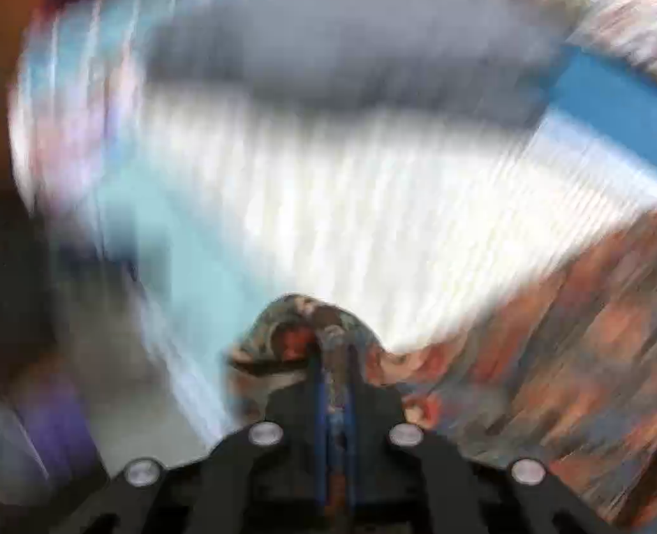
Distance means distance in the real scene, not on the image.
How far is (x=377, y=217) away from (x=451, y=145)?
0.114 metres

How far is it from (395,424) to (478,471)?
0.023m

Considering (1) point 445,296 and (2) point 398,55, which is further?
(2) point 398,55

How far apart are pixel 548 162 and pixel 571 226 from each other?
0.305ft

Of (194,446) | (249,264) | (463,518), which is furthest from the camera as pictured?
(249,264)

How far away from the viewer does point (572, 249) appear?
0.288 metres

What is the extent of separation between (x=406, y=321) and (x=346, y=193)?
129 millimetres

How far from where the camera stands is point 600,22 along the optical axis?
0.436m

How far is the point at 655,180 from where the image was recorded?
326 mm

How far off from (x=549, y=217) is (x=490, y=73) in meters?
0.179

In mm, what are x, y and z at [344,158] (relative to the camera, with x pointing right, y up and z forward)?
(15, 100, 354)

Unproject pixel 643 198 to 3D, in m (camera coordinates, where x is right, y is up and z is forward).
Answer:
(0.332, 0.076, 0.313)

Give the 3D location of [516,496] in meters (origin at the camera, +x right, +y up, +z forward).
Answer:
(0.037, -0.044, 0.061)

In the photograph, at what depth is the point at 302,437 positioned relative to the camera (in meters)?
0.084

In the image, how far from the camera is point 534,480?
0.064 metres

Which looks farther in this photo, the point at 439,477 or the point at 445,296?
the point at 445,296

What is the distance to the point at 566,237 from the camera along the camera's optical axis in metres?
0.296

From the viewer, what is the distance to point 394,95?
1.190ft

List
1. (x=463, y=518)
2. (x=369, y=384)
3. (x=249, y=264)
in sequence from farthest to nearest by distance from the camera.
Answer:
(x=249, y=264) → (x=369, y=384) → (x=463, y=518)

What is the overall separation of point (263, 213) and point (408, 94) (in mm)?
187

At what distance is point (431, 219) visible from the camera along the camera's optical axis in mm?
324

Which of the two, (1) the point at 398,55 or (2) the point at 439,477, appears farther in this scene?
(1) the point at 398,55

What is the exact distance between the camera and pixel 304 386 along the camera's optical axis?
0.103m
